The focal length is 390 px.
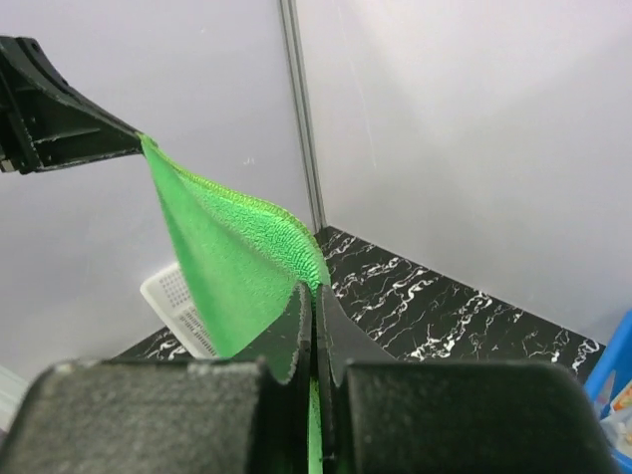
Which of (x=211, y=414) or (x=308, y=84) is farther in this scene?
(x=308, y=84)

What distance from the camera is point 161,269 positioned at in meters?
0.929

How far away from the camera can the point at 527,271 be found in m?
0.766

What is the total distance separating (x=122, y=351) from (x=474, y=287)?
0.845m

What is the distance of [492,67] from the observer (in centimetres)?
64.0

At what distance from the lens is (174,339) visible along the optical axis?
0.884 meters

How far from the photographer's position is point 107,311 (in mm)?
874

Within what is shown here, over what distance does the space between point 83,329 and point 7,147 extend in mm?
665

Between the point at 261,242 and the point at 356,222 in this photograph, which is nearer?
the point at 261,242

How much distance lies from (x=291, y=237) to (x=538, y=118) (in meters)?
0.619

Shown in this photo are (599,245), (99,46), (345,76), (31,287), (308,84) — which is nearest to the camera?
(599,245)

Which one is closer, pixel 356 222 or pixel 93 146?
pixel 93 146

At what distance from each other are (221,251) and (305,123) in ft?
2.900

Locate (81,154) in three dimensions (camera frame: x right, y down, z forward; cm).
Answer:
(-19.6, -6.9, 32.5)

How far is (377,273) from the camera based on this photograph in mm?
982

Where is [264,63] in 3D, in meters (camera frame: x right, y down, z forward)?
(-0.121, -0.411, 0.923)

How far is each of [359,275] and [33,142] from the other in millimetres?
773

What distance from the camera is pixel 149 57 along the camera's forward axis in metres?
0.758

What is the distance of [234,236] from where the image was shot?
0.197 meters

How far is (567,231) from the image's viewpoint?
671mm

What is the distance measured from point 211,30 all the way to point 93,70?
253 millimetres

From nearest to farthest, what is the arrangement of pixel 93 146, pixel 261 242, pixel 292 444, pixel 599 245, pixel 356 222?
pixel 292 444 → pixel 261 242 → pixel 93 146 → pixel 599 245 → pixel 356 222

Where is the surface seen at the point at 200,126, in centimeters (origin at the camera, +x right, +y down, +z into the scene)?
(-25.8, -24.7, 87.7)
